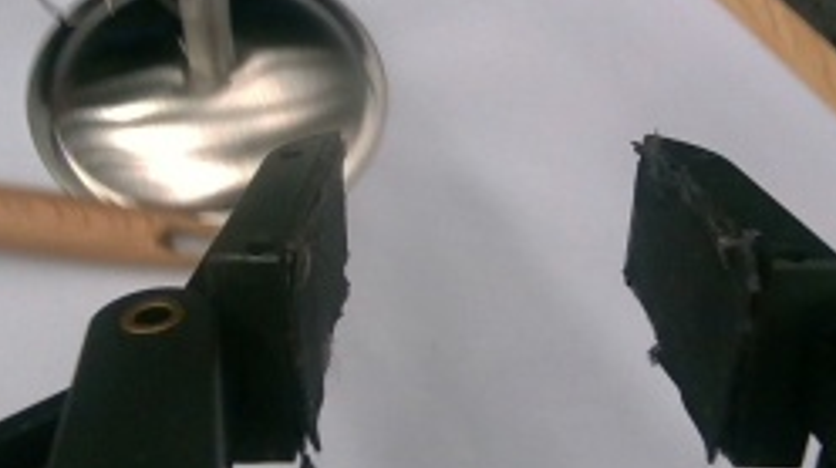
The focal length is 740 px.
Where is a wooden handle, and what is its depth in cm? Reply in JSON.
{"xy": [15, 220], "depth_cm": 25.1}
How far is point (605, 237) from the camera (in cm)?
31.2
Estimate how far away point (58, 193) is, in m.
0.263
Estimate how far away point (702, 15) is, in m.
0.389
